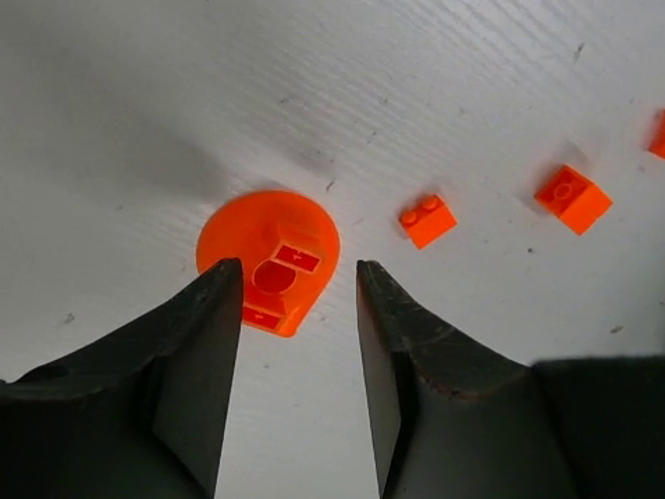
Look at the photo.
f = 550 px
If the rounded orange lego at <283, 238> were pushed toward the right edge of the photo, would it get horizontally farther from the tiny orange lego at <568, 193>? no
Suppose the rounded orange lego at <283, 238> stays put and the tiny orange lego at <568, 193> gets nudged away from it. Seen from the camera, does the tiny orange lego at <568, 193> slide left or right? right
